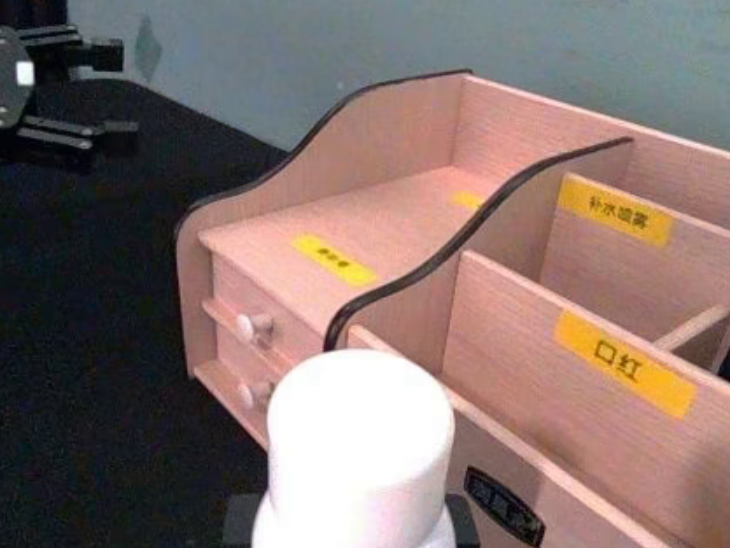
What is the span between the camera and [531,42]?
0.453 metres

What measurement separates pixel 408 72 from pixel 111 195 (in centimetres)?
25.8

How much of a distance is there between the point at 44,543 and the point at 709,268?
277 millimetres

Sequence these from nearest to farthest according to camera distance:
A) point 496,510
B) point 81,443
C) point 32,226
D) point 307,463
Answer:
point 307,463
point 496,510
point 81,443
point 32,226

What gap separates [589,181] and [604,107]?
0.520 feet

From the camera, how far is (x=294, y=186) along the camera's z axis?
350 mm

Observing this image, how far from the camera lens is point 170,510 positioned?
281mm

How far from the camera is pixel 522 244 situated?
0.303 metres

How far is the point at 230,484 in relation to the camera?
29.7cm

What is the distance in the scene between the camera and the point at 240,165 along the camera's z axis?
0.630 m

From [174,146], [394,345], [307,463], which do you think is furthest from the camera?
[174,146]

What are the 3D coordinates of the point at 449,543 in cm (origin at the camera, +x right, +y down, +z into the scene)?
(1.6, 5.2, 13.2)

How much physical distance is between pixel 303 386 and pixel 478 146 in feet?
0.989

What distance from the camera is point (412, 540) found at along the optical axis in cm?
12.1

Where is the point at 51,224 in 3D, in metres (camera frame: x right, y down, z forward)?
(-0.234, -0.037, 0.501)

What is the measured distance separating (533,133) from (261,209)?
0.148 metres

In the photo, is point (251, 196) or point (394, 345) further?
point (251, 196)

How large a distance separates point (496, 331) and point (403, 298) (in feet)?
0.130

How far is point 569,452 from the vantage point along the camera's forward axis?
0.259 meters

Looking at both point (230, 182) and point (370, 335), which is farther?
point (230, 182)

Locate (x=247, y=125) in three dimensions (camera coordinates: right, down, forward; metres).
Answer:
(-0.121, -0.153, 0.710)

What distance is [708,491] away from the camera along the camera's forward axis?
22.0cm

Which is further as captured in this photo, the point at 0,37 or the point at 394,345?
the point at 0,37
